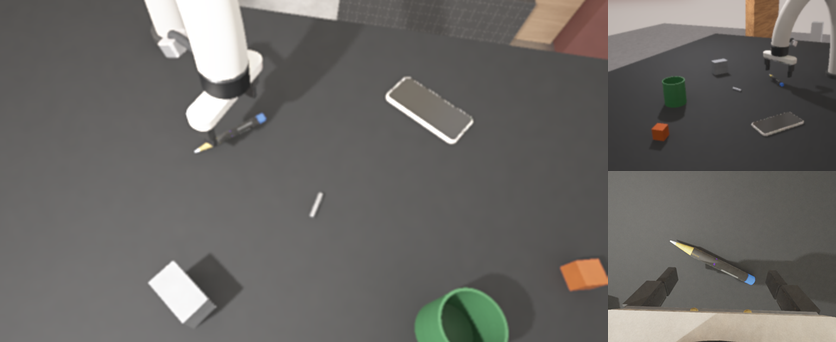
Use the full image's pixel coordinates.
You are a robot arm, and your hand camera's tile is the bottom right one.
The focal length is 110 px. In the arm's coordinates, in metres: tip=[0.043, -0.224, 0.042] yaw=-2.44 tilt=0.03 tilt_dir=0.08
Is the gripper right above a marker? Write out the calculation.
Marker: at (716, 263)
Going straight down, the gripper lands at: (722, 264)
Error right in the picture ≈ -0.008 m
Error up in the picture ≈ 0.001 m
Picture right, in the arm's axes = (cos(yaw), sin(yaw)) = (cos(-2.44), sin(-2.44)) = (-0.764, -0.645)
Picture up, in the arm's axes = (-sin(yaw), cos(yaw)) = (0.645, -0.764)
Move = error right * picture right + error up * picture up = -0.008 * (-0.764, -0.645) + 0.001 * (0.645, -0.764) = (0.007, 0.004) m
Target = tip + move = (0.043, -0.224) + (0.007, 0.004) = (0.050, -0.220) m
Length of the move = sqrt(0.007^2 + 0.004^2) = 0.008 m
Lined up (within 0.02 m)? 0.008 < 0.02, so yes
